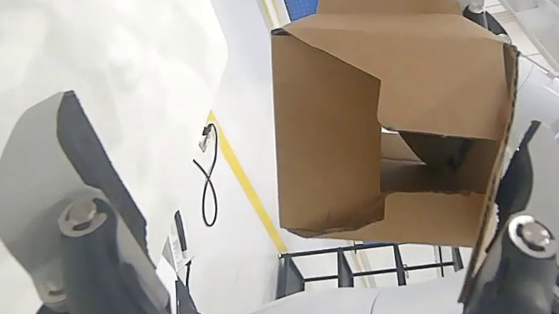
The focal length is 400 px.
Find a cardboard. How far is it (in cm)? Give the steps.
Location: (392, 97)
Endpoints: (274, 107), (512, 107)
Apparent size = 512 − 274 = 238 px
Physical size ≈ 7.5 cm
Distance from the camera = focal length × physical size / apparent size = 400 × 7.5 / 238 = 12.6 cm
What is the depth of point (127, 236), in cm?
8.2
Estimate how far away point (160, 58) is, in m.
0.489
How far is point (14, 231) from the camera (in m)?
0.080
